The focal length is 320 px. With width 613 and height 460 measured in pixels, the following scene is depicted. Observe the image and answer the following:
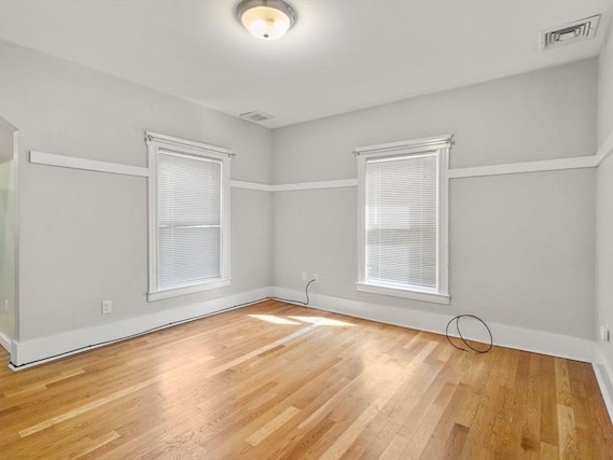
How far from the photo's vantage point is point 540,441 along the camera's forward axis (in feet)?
6.43

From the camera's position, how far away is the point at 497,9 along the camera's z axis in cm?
235

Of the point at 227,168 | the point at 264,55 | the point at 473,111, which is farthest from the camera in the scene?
the point at 227,168

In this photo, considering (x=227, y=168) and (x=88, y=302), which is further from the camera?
(x=227, y=168)

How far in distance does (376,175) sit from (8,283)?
13.9 feet

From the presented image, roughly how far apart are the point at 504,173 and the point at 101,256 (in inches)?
171

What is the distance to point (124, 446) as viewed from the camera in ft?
6.26

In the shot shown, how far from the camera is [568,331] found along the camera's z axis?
311 centimetres

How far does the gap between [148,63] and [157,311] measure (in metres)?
2.75

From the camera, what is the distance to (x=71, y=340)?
3.23 m

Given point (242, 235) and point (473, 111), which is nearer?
point (473, 111)

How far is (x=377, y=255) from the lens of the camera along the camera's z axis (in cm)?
437

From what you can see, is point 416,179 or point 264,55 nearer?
point 264,55

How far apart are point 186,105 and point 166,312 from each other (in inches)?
105

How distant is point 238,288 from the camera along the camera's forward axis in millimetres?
4978

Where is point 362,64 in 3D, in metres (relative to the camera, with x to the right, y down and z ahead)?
(0.55, -1.62, 3.17)

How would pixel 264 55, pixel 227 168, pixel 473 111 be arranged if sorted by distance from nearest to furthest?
pixel 264 55
pixel 473 111
pixel 227 168

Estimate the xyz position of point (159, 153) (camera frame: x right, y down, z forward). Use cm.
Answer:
(-178, -93, 397)

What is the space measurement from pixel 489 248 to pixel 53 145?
453cm

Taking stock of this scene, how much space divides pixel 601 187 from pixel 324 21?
2702 millimetres

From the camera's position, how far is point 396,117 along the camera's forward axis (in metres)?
4.15

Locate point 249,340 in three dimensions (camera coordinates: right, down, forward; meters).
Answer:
(-0.63, 1.22, 3.59)

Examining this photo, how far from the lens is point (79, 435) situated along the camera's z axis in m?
2.01
